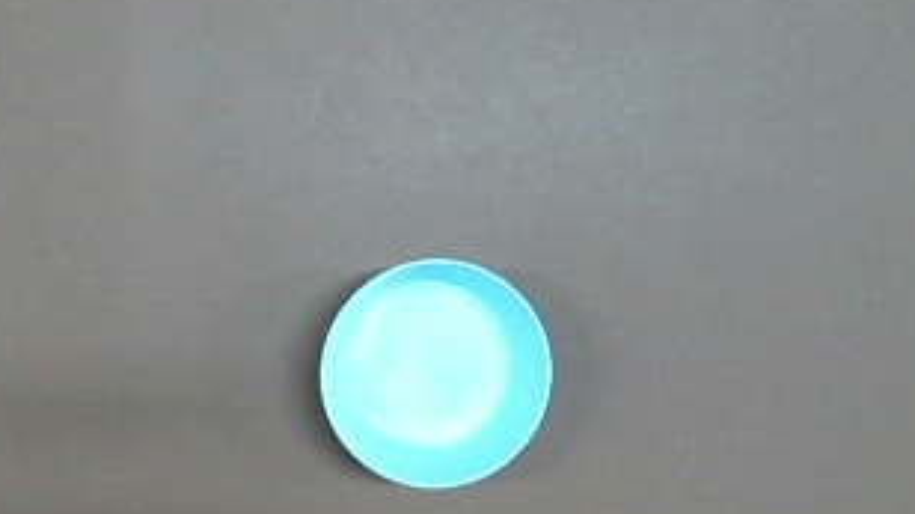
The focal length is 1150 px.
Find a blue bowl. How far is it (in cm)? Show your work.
Position in the image: (432, 372)
Opposite edges: (322, 374), (551, 374)
Size in pixels = 551 - 322 = 229 px
Actual size ≈ 12.2 cm
Distance = focal length * actual size / size in pixels = 1150 * 12.2 / 229 = 61.3 cm
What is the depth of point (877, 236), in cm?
63.6
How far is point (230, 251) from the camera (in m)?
0.633
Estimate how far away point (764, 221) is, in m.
0.634
